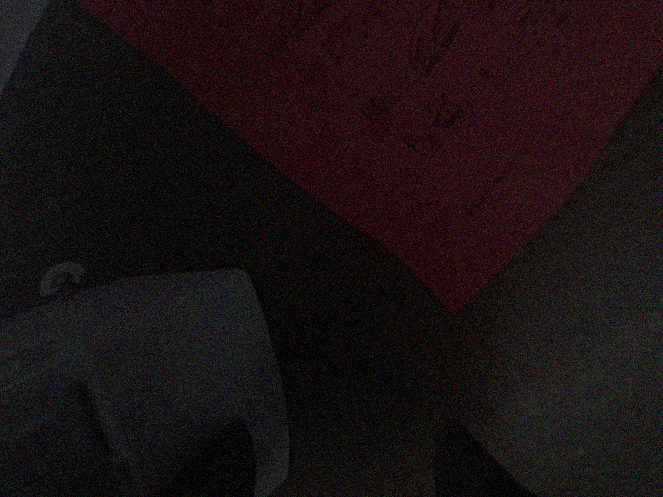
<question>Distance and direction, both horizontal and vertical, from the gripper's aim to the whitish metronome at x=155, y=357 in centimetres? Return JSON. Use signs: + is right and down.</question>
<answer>{"right_cm": -4.9, "down_cm": -3.1}</answer>
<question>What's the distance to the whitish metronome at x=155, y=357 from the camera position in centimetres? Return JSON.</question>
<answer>{"answer_cm": 7.9}</answer>
